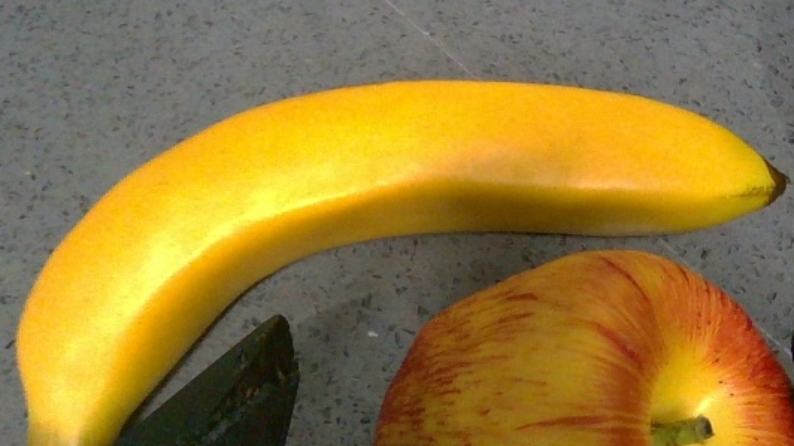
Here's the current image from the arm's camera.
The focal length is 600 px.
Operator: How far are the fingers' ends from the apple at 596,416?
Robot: Around 2.6 cm, I'd say.
